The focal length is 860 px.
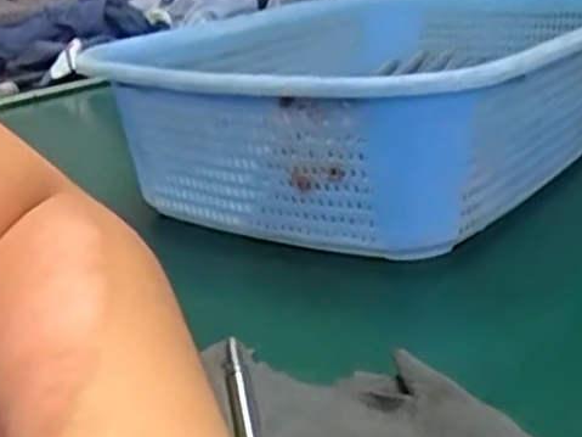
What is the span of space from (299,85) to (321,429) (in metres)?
0.149

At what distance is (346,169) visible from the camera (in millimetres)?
371

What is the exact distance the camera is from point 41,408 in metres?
0.210

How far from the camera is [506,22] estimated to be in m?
0.577

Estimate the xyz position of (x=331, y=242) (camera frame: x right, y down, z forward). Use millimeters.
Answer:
(19, 11, 399)

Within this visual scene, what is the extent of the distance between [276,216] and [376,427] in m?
0.160

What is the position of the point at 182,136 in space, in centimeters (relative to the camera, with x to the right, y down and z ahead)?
(-5.1, -3.9, 41.4)

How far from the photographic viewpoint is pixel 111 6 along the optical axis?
0.904 meters

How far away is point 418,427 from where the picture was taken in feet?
0.840

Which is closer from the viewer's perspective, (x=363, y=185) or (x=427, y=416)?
(x=427, y=416)

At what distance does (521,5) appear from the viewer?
1.861ft

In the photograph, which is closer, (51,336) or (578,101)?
(51,336)

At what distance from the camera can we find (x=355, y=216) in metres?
0.383

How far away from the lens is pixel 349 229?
1.277ft

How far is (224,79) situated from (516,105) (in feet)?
0.436

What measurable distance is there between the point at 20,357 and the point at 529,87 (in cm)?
25.0

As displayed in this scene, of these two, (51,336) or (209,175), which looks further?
(209,175)

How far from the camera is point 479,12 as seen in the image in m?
0.585

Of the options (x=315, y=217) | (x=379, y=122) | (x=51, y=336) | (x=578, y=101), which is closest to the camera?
(x=51, y=336)

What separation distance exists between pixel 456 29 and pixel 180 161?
260 millimetres

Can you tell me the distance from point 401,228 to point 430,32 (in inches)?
10.65

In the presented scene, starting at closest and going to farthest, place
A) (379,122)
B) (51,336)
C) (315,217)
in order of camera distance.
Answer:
(51,336) < (379,122) < (315,217)

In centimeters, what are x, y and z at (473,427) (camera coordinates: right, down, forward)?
(5.2, 6.0, 24.4)
